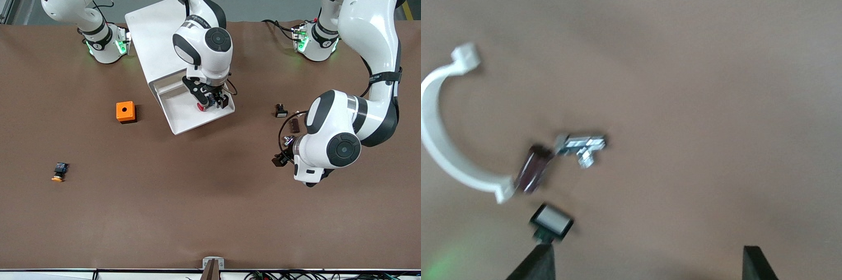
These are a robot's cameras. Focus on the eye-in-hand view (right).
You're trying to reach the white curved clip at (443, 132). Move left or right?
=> Easy: left.
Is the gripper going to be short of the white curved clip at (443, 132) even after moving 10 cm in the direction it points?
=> Yep
